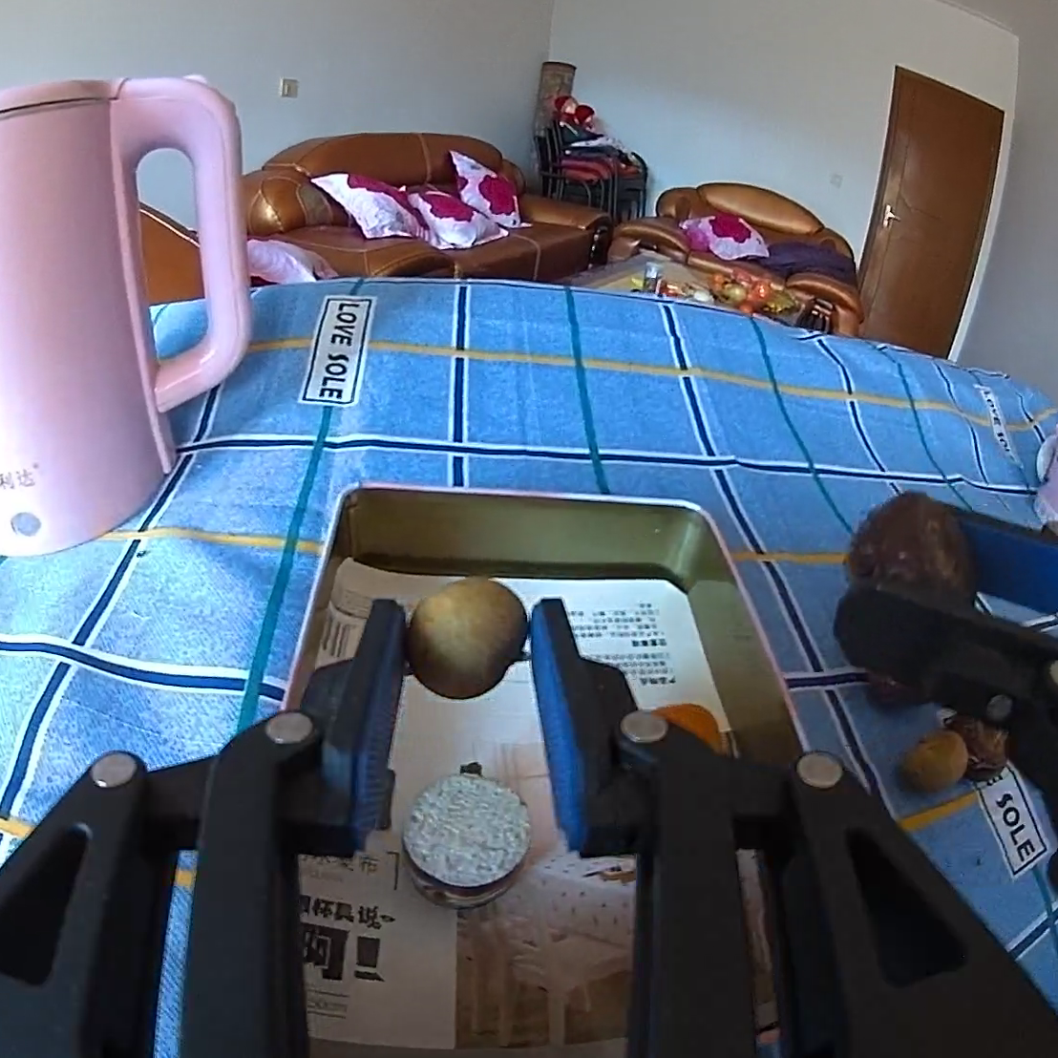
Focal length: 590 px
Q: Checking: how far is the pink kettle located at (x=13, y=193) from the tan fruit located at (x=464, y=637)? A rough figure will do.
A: 23 centimetres
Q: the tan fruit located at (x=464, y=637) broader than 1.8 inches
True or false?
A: false
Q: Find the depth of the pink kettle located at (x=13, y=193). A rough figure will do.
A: 16 centimetres
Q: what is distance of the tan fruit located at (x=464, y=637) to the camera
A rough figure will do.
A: 11 centimetres
